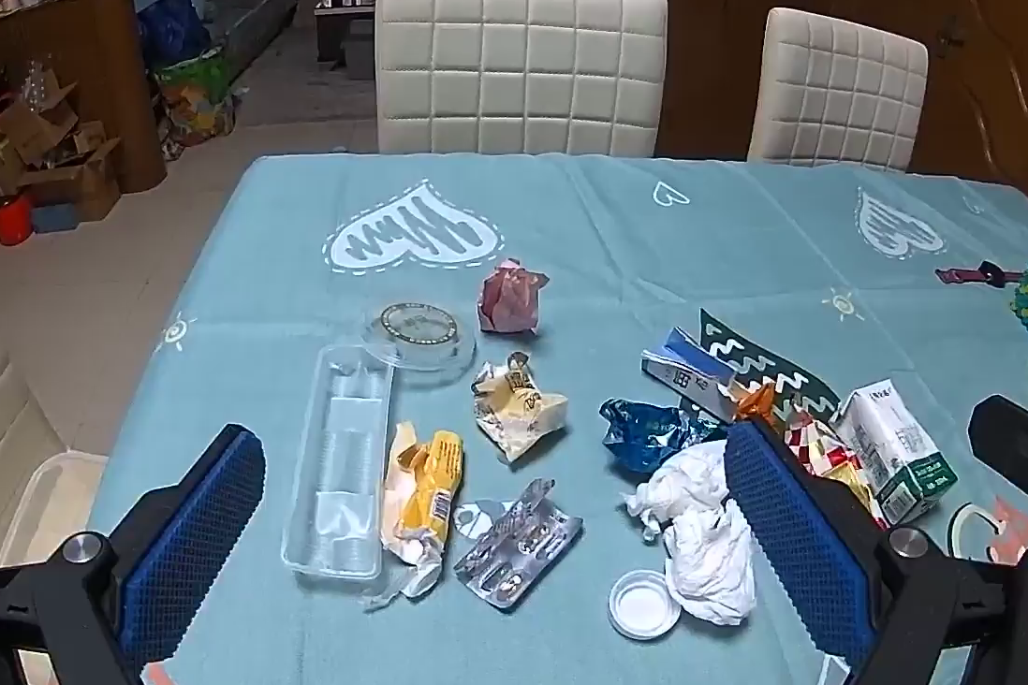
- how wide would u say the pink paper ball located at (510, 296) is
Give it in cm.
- About 4.3 cm, judging by the image.
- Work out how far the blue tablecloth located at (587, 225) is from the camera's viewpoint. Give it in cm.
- I'd estimate 57.8 cm.
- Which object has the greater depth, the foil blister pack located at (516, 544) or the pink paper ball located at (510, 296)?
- The pink paper ball, by depth.
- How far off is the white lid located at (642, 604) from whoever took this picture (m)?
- Maybe 0.269 m.
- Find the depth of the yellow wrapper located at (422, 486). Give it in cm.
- I'd say 30.9 cm.
